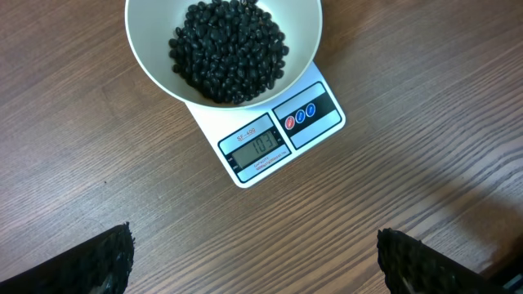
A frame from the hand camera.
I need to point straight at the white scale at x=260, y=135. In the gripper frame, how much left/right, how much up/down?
left 2 mm; down 50 mm
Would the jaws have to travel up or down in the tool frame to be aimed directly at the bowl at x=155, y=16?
up
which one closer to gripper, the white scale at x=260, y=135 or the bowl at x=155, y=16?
white scale
